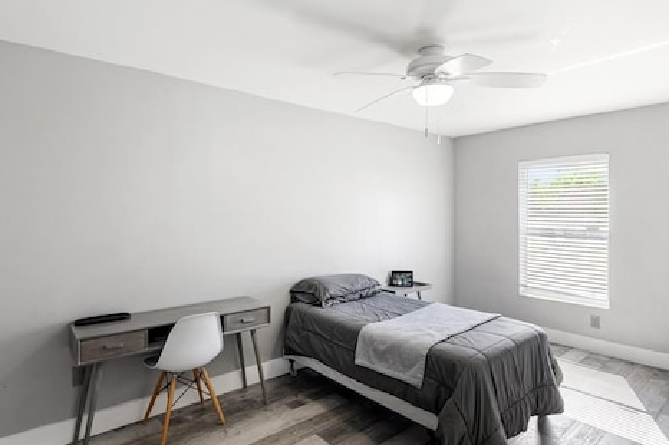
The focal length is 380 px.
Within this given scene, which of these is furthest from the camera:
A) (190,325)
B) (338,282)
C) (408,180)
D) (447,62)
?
(408,180)

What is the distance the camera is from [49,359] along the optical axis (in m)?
2.54

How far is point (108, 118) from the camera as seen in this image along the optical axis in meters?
2.75

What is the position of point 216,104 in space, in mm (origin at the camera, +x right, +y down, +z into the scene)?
(-978, -988, 3207)

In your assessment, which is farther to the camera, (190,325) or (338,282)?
(338,282)

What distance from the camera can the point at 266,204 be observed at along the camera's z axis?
3.51 metres

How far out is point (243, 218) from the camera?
3.38 m

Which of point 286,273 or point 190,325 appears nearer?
point 190,325

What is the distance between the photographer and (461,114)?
154 inches

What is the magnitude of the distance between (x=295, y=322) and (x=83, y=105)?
2286mm

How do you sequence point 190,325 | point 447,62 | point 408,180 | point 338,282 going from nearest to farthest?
point 447,62
point 190,325
point 338,282
point 408,180

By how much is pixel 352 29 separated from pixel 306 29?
0.86 ft

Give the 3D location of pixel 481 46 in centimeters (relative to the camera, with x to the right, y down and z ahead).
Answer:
(93, -111, 234)

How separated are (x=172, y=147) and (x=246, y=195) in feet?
2.30

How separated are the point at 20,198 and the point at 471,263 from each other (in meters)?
4.62

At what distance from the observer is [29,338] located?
2.49 meters

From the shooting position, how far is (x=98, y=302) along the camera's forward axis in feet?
8.93

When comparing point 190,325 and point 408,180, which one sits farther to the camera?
point 408,180

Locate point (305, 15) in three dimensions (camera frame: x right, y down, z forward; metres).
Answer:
(-0.15, -1.11, 2.03)

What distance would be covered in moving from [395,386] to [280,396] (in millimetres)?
1147

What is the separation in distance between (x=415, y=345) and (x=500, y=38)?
1964 millimetres

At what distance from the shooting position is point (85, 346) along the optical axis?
2312 mm

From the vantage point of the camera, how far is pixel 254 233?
345 centimetres
